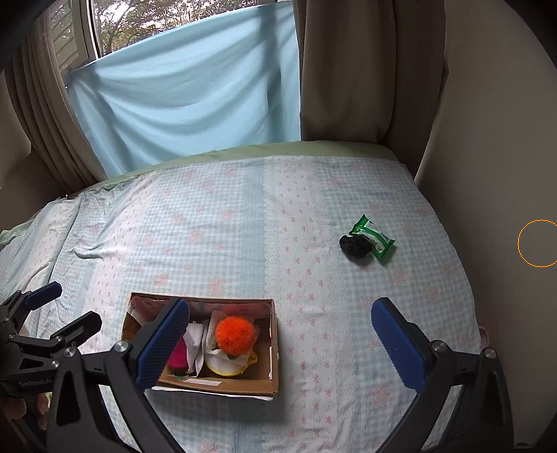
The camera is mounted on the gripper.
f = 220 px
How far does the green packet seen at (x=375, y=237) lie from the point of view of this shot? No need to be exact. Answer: 482 mm
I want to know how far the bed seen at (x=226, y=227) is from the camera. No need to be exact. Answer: 592 mm
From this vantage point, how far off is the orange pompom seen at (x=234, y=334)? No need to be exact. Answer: 328 mm
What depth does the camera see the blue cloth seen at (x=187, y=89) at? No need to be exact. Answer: 806 mm
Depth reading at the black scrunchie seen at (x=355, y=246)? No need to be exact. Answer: 480 mm
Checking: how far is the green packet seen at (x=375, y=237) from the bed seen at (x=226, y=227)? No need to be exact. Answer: 395 mm
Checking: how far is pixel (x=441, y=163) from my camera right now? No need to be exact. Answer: 662 mm
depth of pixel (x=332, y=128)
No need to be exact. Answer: 815 mm
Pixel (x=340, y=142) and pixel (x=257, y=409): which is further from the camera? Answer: pixel (x=340, y=142)
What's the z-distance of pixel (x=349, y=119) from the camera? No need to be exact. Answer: 755 mm
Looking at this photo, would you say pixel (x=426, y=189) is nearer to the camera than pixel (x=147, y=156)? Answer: yes
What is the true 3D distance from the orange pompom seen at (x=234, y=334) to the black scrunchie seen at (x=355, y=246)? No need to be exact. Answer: 326 mm
